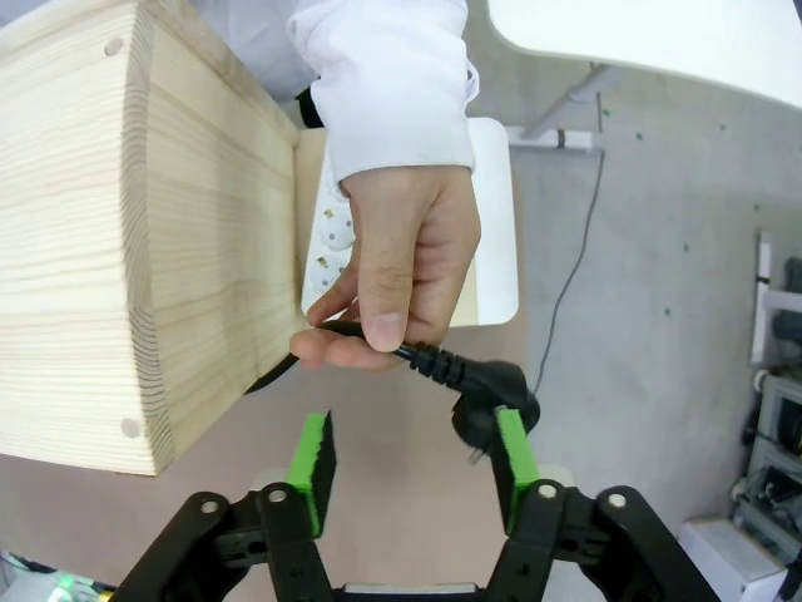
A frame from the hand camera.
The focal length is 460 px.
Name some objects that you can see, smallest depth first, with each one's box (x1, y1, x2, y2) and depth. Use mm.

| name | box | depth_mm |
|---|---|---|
| wooden box | [0, 0, 325, 475] | 157 |
| white power strip | [302, 118, 519, 325] | 381 |
| white cardboard box | [679, 517, 787, 602] | 1134 |
| gray metal shelf | [734, 376, 802, 558] | 1300 |

